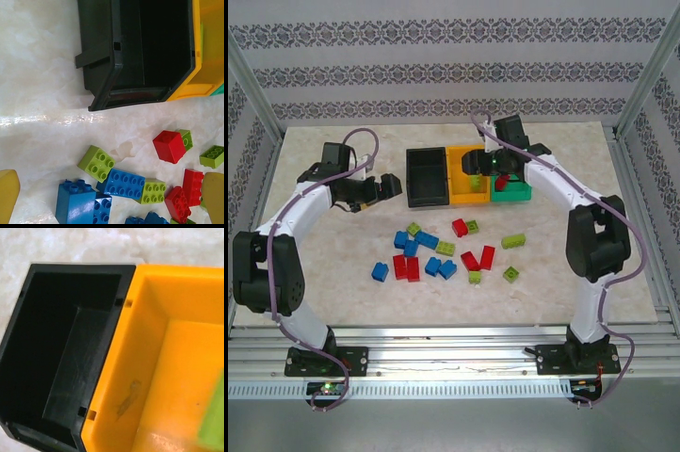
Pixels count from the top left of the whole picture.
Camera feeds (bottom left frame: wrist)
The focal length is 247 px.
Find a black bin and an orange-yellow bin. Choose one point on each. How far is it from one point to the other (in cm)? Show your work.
Black bin: at (12, 358), depth ≈ 24.1 cm
Orange-yellow bin: at (118, 377), depth ≈ 18.7 cm
Gap across the image ≈ 10.9 cm
Depth gap = 24.1 − 18.7 = 5.4 cm
Straight-line distance = √(gap across the image² + depth gap²) = √(10.9² + 5.4²) = 12.2 cm
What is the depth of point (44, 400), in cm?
29.1
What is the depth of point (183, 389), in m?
0.234
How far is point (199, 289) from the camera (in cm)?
18.4
